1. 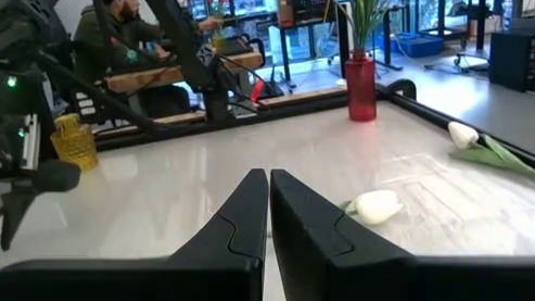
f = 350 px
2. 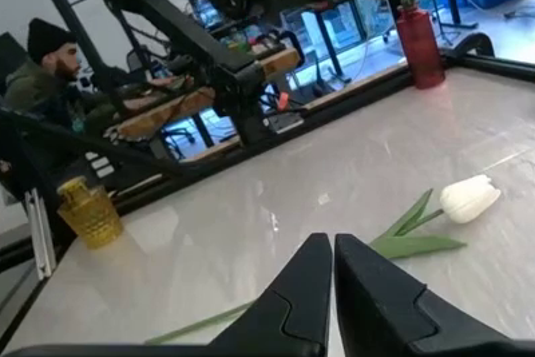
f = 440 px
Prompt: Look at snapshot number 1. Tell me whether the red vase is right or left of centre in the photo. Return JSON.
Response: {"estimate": "right"}

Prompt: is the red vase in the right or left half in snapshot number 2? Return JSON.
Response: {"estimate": "right"}

